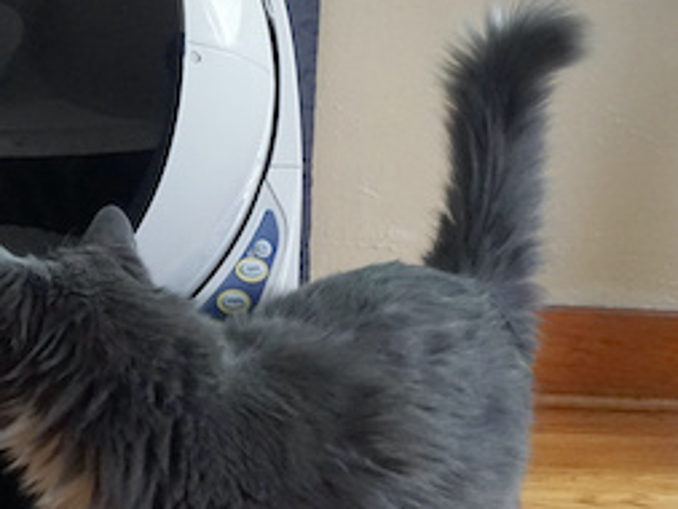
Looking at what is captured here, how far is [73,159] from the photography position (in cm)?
117

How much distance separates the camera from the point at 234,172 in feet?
3.37

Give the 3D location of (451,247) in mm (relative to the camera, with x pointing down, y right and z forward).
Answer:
(-6, 96, 1047)

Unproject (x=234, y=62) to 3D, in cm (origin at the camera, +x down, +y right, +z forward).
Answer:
(-17, -9, 102)

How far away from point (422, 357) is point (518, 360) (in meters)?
0.16

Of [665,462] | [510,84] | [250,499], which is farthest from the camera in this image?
[665,462]

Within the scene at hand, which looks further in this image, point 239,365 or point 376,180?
point 376,180

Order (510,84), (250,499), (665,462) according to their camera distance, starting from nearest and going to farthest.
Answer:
1. (250,499)
2. (510,84)
3. (665,462)

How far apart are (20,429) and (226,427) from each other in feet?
0.46

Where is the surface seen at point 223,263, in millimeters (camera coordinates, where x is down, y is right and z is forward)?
(8, -102, 1037)

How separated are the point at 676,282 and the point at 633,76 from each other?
1.07 feet

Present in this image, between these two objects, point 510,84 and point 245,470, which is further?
point 510,84

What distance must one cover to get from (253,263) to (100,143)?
232mm

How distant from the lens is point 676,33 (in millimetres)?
1760

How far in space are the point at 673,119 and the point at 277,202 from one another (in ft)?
3.00

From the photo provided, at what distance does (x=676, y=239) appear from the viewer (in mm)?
1844

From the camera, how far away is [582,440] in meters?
1.70

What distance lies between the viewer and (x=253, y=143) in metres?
1.05

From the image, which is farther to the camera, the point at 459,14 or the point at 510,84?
the point at 459,14

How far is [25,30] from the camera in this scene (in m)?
1.26

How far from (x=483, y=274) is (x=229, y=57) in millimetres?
286

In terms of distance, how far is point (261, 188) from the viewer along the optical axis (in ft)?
3.48

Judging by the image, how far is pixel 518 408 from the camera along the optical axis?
3.20 ft
